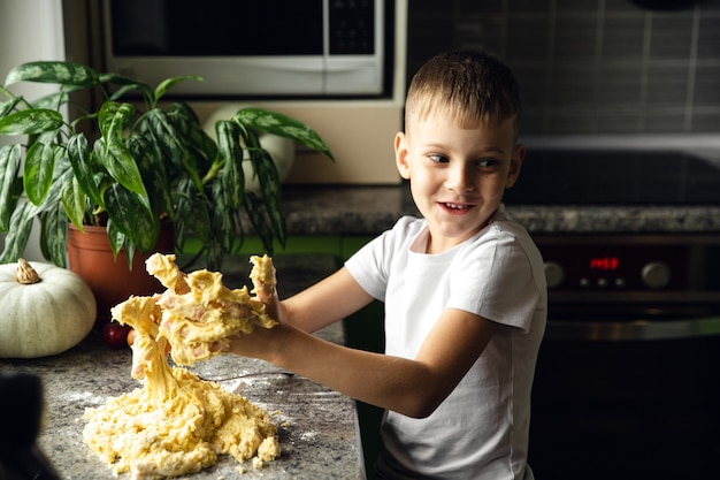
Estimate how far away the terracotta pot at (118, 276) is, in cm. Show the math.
Opposite edges: (67, 251), (173, 251)
Actual size ≈ 17.2 cm
Size in the image = 173 - 67 = 106 px
Focal length ≈ 820 px
Distance = focal length × actual size / size in the image = 820 × 17.2 / 106 = 133.1 cm
